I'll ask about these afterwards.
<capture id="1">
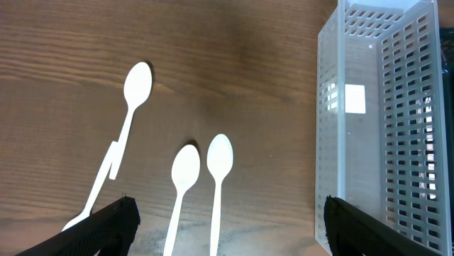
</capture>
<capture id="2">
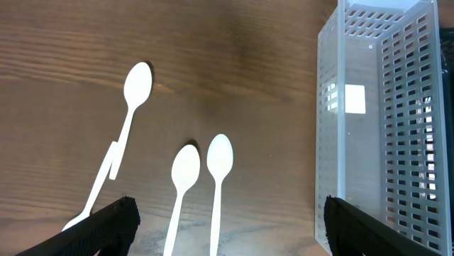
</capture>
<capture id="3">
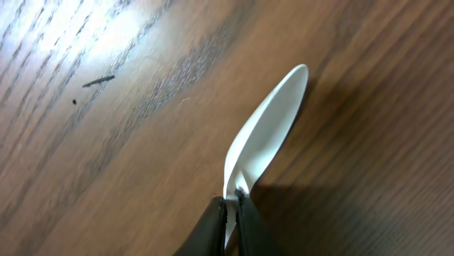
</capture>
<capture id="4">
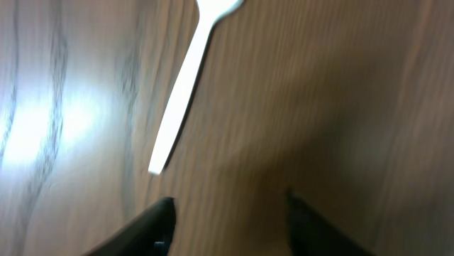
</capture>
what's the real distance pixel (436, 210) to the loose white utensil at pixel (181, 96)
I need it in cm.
approximately 22.9 centimetres

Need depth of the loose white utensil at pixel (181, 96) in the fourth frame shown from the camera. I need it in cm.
approximately 14.9 centimetres

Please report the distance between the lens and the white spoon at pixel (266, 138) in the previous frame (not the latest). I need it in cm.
approximately 10.3 centimetres

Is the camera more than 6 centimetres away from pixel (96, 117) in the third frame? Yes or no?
yes

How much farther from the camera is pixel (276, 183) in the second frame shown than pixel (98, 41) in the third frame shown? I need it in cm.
24.5 centimetres

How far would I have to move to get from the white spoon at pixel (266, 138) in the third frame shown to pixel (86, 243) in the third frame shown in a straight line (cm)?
approximately 10.1 centimetres

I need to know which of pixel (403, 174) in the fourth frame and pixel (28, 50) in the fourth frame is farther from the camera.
pixel (403, 174) in the fourth frame

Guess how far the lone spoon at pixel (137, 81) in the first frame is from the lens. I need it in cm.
approximately 33.0 centimetres

